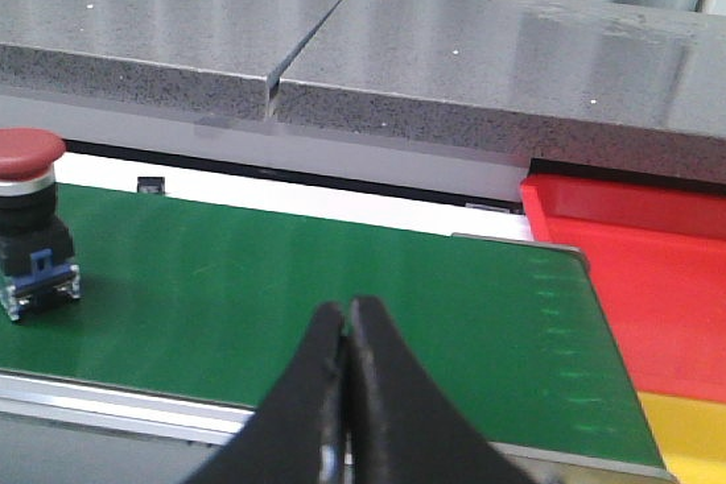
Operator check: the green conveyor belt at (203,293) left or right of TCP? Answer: left
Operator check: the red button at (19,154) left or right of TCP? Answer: left
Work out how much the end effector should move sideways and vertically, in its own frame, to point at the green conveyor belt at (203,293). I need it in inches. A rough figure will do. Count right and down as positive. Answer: -3, 4
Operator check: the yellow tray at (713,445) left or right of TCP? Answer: right
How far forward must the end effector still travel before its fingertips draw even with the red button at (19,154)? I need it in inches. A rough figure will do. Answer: 5
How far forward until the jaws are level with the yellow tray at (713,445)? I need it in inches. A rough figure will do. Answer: 6
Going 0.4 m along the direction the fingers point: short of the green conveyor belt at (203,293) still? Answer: no
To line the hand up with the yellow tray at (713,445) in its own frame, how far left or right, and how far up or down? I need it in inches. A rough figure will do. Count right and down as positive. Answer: 7, 7
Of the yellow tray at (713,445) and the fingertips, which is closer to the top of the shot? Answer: the fingertips
